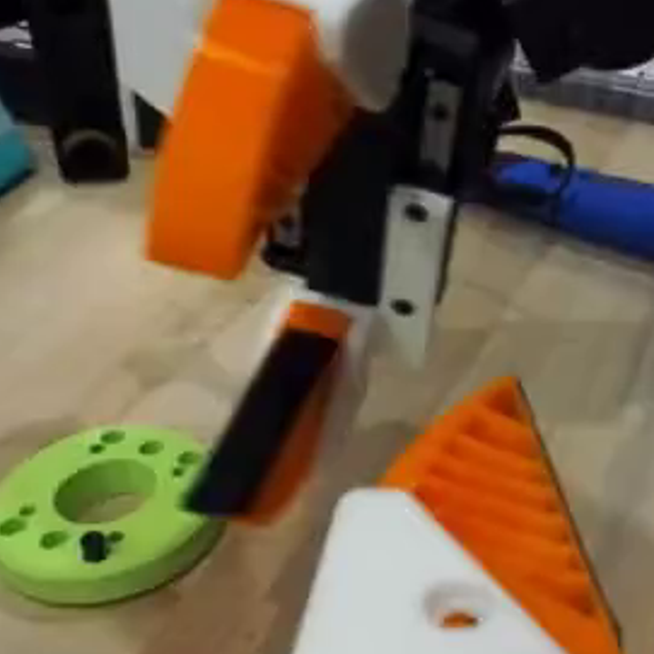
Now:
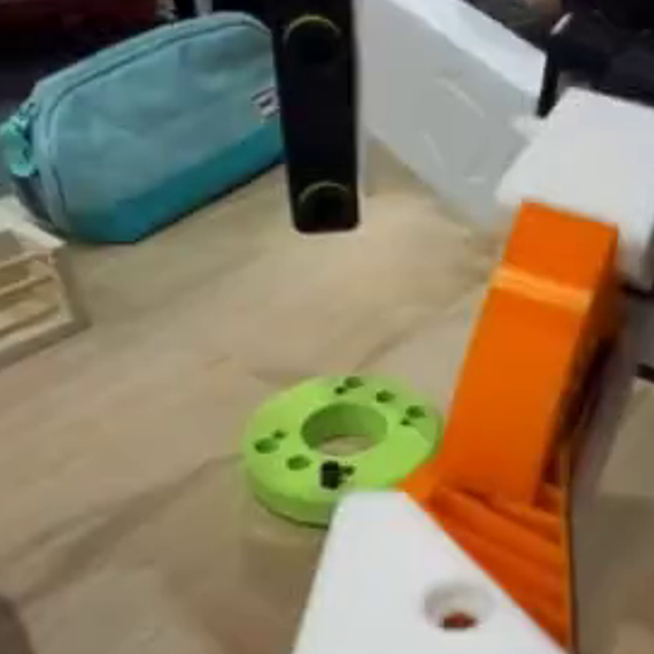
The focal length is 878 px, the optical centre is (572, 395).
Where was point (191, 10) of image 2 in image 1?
out of view
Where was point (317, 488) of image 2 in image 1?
[80, 564]
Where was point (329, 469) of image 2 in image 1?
[91, 540]
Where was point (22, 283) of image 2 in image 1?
out of view
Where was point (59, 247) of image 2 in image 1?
out of view
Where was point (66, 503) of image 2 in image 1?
out of view
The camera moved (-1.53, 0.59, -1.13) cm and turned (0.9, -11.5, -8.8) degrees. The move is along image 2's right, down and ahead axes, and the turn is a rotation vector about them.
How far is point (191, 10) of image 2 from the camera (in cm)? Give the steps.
Match in image 1: out of view, so can't triangulate
Depth by eye: about 251.1 cm
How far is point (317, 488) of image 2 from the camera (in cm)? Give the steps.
Match in image 1: (80, 564)
Lens distortion: small
Without the rotation = (80, 564) rotated by (-0.9, 11.5, 8.8) degrees = (271, 505)
Shift in x = 271 - 317 = -46 px
Pixels from centre = 271 - 572 = -301 px
Depth = (focal length * move right - pixels from centre * move ahead) / shift = (878 * (-1.53) - (-301) * (-1.13)) / (-46) = (-1343.34 - 340.13) / (-46) = -1683.47 / (-46) = 36.6 cm
